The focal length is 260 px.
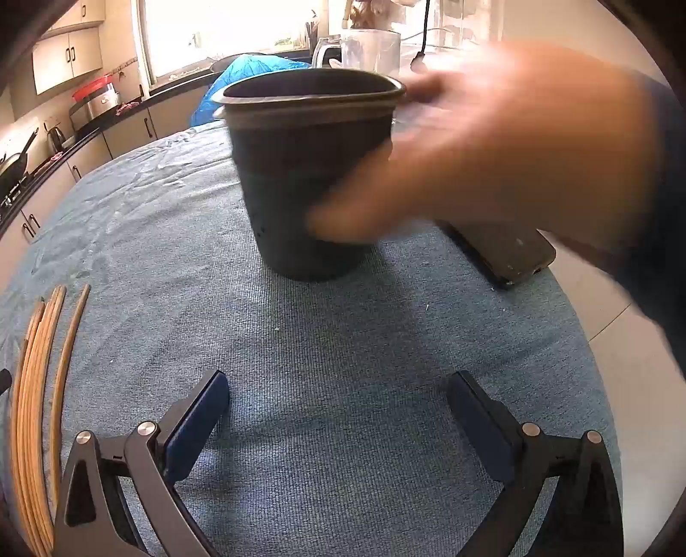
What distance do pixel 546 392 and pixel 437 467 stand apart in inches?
2.90

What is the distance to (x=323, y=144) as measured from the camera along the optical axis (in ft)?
0.26

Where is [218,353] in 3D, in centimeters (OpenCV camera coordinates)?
(-5.9, 2.8, 11.8)

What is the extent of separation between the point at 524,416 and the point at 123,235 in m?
0.32

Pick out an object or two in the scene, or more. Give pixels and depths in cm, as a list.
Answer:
- dark phone [502,253]: 14.8 cm
- dark upright holder cup [300,180]: 9.3 cm

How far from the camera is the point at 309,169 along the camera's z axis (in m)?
0.09

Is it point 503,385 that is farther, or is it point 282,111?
point 503,385

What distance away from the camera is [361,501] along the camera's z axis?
0.08m

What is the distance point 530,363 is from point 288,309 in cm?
13.4

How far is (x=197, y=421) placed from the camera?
0.08 m

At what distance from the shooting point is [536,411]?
0.10 metres

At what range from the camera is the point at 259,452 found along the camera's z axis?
9.1 cm

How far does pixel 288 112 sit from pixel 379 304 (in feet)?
0.33

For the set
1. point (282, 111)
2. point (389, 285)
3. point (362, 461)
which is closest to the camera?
point (282, 111)

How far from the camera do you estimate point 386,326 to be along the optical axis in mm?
127

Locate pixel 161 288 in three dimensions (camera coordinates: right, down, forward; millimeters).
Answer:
(-114, -5, 142)

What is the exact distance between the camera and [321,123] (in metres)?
0.07

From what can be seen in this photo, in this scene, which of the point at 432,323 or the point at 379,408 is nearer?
the point at 379,408
